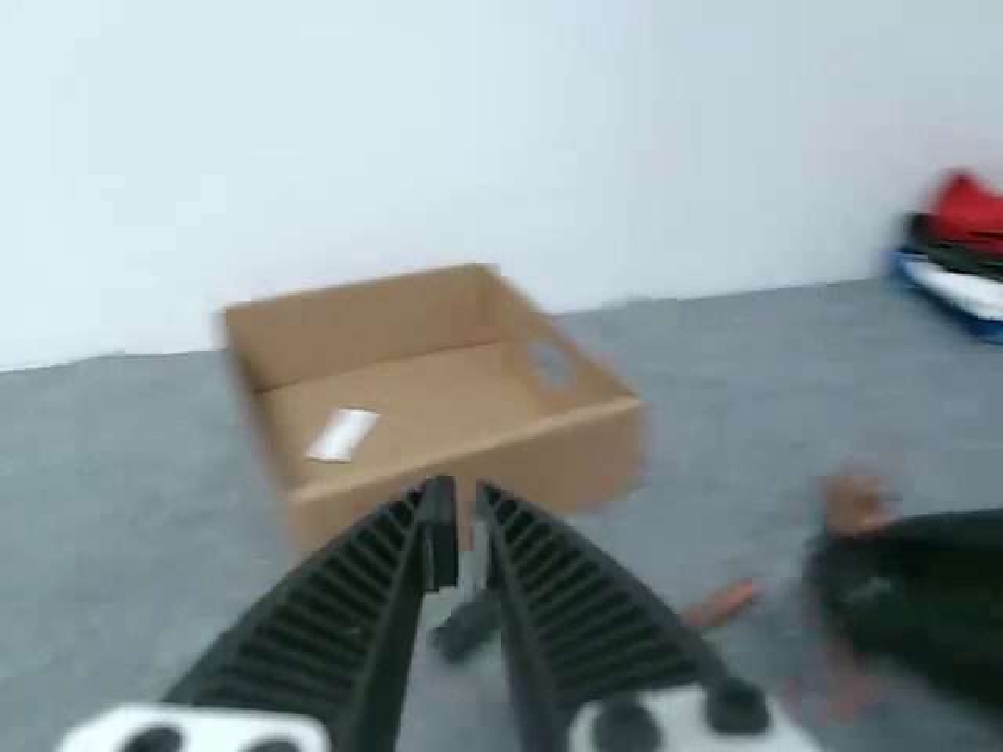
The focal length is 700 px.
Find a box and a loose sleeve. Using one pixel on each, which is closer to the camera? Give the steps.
Box: pixel (517, 461), depth ≈ 34.5 cm
Loose sleeve: pixel (464, 629), depth ≈ 31.1 cm
Depths: 31.1 < 34.5
Answer: loose sleeve
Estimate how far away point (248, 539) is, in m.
0.365
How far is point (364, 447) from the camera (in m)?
0.428
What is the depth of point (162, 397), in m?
0.462
